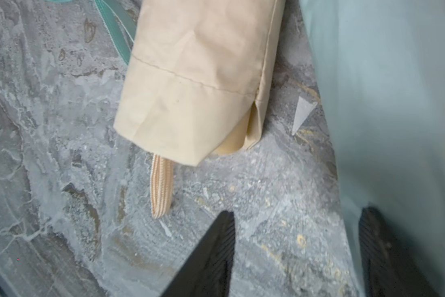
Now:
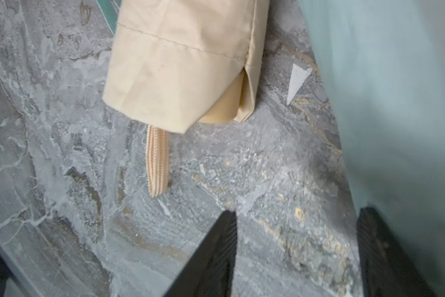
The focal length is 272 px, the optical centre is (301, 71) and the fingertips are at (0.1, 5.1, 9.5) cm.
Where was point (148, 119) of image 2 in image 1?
[161, 151]
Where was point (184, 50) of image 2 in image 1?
[200, 87]
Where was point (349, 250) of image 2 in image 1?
[348, 277]
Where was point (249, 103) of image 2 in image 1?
[255, 133]
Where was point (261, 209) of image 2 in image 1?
[264, 235]
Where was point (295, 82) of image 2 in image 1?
[301, 114]
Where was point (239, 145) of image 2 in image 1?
[243, 171]
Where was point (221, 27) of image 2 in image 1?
[235, 66]
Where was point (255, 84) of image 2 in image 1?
[263, 115]
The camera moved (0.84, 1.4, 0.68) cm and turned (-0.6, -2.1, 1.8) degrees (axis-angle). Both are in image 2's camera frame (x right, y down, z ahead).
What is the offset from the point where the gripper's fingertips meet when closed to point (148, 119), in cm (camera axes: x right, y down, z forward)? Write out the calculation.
Match in image 1: (161, 151)
Lens distortion: small, but non-square pixels can throw off triangulation
Estimated depth ≈ 11.1 cm
Right of the camera ≈ -6.2 cm
Down from the camera ≈ 1.8 cm
Offset = (right, down, depth) - fingertips = (-6.2, 1.8, 11.1) - (0.1, 5.1, 9.5) = (-6.3, -3.3, 1.6) cm
Between the fingers? no
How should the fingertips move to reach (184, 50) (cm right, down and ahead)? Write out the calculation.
Match in image 1: (200, 87)
Lens distortion: small
With the camera's turn undone = (200, 87) rotated by (0.6, 2.1, -1.8) degrees = (212, 87)
Disparity in y = 87 - 50 = 37 px
Pixels from centre = 87 - 71 = 16 px
Depth = (focal length · move down - pixels from centre · move ahead) / disparity = (272 · 1.4 - 16 · 0.68) / 37 = (380.8 - 10.88) / 37 = 369.92 / 37 = 10.0 cm
Right of the camera = (x - centre x) · depth / focal length = (184 - 301) · 10.0 / 272 = -4.3 cm
Down from the camera = (y - centre y) · depth / focal length = (50 - 71) · 10.0 / 272 = -0.8 cm
Offset = (right, down, depth) - fingertips = (-4.3, -0.8, 10.0) - (0.1, 5.1, 9.5) = (-4.4, -5.9, 0.5) cm
Between the fingers? no
